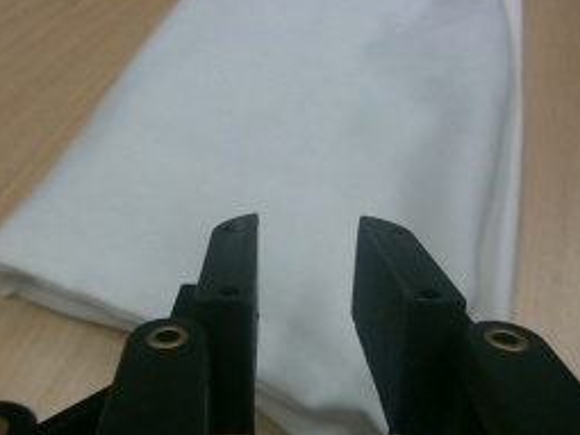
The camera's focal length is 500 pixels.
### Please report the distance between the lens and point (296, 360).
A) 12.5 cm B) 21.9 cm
A) 12.5 cm

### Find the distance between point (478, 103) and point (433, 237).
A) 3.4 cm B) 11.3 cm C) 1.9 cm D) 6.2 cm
D) 6.2 cm

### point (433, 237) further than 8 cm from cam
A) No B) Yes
B) Yes

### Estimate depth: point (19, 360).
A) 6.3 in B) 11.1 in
A) 6.3 in

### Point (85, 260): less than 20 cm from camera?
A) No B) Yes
B) Yes

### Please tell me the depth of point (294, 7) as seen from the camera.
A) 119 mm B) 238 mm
B) 238 mm

